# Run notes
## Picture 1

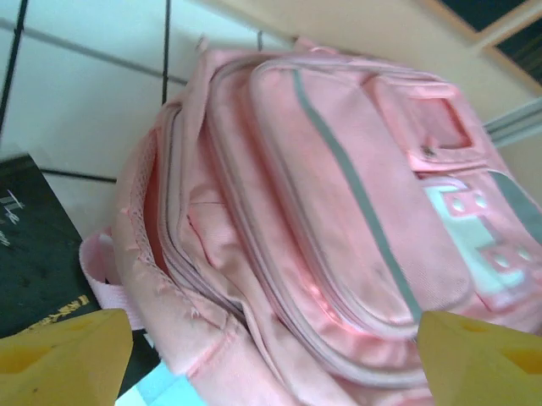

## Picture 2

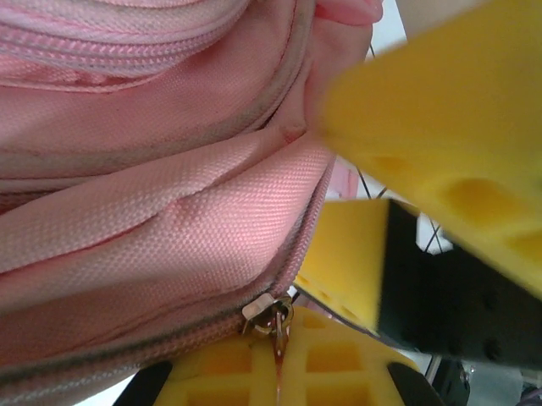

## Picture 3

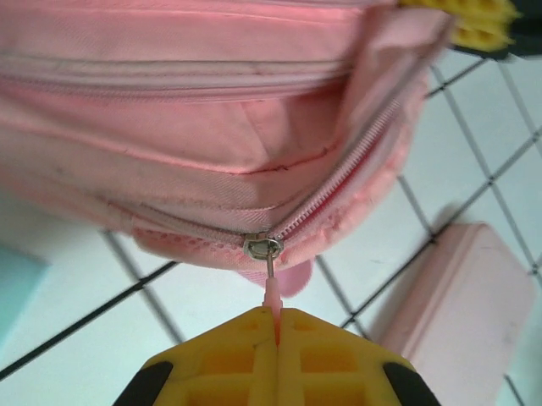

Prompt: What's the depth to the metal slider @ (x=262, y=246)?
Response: 0.125 meters

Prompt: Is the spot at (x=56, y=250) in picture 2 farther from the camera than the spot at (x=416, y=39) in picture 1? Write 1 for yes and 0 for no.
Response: 0

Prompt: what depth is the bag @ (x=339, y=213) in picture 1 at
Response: 0.215 meters

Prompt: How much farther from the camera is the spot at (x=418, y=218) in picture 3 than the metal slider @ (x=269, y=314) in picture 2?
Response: 0.188 meters

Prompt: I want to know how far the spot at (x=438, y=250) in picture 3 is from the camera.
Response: 0.265 meters

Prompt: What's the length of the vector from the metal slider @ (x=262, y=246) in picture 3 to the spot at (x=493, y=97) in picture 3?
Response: 0.332 meters

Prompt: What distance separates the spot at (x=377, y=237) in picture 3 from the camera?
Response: 0.248 meters

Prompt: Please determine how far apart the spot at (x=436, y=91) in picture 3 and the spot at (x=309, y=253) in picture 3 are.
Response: 0.240 meters

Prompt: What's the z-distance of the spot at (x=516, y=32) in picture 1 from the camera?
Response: 0.440 meters

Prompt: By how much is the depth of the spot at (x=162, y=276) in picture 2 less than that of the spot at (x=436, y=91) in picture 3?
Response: 0.222 meters

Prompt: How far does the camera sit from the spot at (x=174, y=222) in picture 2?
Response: 0.075 meters

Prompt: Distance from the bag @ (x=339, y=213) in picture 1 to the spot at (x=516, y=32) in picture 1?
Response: 0.430 meters

